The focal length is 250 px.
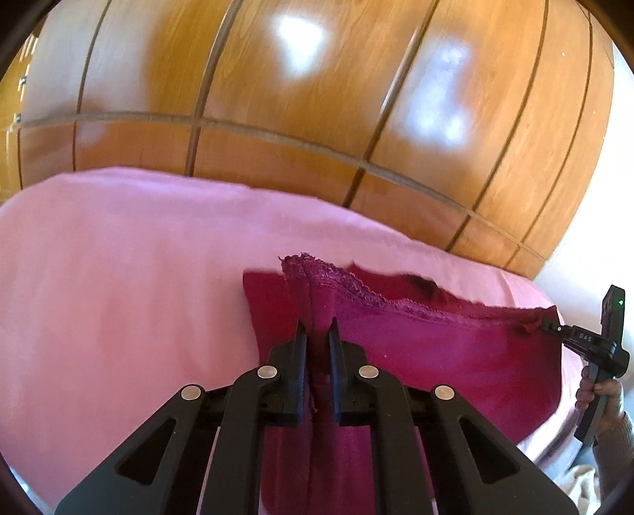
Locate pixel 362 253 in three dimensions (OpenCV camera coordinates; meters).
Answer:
(0.084, -0.008, 0.451)

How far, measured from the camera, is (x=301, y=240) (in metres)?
0.413

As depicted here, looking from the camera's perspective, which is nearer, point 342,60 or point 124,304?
point 124,304

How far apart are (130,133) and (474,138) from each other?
2.814ft

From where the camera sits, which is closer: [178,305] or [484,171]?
[178,305]

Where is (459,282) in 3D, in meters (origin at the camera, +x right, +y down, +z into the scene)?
(0.334, 0.056, 0.505)

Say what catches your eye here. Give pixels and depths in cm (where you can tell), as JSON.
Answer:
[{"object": "magenta garment", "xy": [457, 349]}, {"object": "pink bedsheet", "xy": [118, 277], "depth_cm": 21.8}]

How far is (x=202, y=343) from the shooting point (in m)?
0.209

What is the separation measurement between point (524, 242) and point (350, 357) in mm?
1117

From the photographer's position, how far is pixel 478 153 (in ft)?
1.747

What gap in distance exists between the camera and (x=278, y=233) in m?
0.406

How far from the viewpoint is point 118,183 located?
1.160ft

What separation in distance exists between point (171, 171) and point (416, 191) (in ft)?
1.953

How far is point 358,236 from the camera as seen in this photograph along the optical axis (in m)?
0.505

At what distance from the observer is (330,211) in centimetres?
53.5

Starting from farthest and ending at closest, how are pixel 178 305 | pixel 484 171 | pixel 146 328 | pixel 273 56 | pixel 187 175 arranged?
1. pixel 484 171
2. pixel 187 175
3. pixel 273 56
4. pixel 178 305
5. pixel 146 328

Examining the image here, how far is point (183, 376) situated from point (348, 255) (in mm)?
323

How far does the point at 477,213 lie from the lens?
65.2 centimetres
